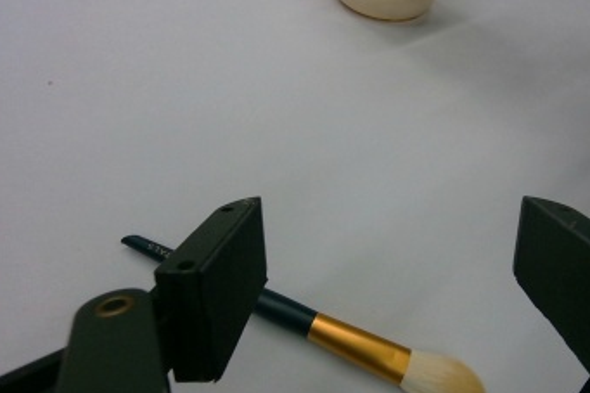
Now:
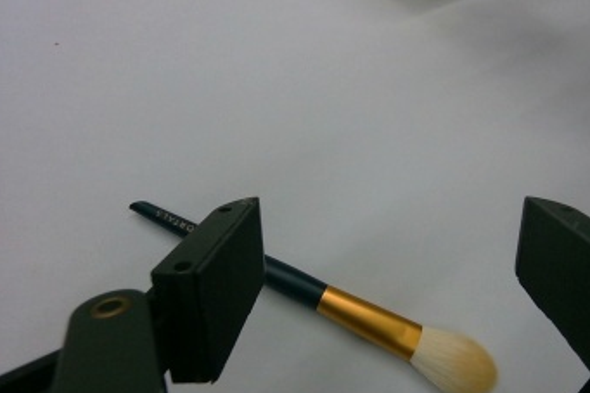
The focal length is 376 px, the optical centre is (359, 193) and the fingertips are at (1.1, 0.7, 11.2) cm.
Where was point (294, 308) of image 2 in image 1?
[285, 336]
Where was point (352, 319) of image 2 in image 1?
[341, 345]
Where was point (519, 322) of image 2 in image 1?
[507, 342]
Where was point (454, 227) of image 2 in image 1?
[441, 247]
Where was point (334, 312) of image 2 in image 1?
[324, 339]
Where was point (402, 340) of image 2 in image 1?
[391, 364]
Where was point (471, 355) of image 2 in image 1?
[459, 378]
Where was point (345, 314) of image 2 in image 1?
[334, 340]
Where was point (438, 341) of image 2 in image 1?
[427, 365]
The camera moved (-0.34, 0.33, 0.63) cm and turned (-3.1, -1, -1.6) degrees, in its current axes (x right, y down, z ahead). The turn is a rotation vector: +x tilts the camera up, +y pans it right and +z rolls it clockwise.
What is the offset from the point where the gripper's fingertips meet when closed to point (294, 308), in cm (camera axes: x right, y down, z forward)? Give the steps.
In image 1: (285, 336)
Lens distortion: small
With the camera's turn undone = (285, 336) rotated by (3.1, 1, 1.6) degrees = (290, 311)
Parallax in x = 290 - 294 = -4 px, too small to triangulate
Depth by eye ≈ 16.8 cm
Right of the camera = (x - centre x) · depth / focal length = (294 - 359) · 16.8 / 376 = -2.9 cm
Down from the camera = (y - centre y) · depth / focal length = (308 - 193) · 16.8 / 376 = 5.1 cm
Offset = (right, down, depth) - fingertips = (-2.9, 5.1, 16.8) - (1.1, 0.7, 11.2) = (-4.0, 4.4, 5.6) cm
Would closing now pinch that exact spot? no
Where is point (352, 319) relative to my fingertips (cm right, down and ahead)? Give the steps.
In image 1: (341, 345)
Lens distortion: small
With the camera's turn undone = (341, 345) rotated by (3.1, 1, 1.6) degrees = (344, 321)
Parallax in x = 344 - 352 = -8 px, too small to triangulate
Depth by eye ≈ 15.9 cm
Right of the camera = (x - centre x) · depth / focal length = (352 - 359) · 15.9 / 376 = -0.3 cm
Down from the camera = (y - centre y) · depth / focal length = (319 - 193) · 15.9 / 376 = 5.3 cm
Offset = (right, down, depth) - fingertips = (-0.3, 5.3, 15.9) - (1.1, 0.7, 11.2) = (-1.4, 4.6, 4.7) cm
Would closing now pinch that exact spot? no
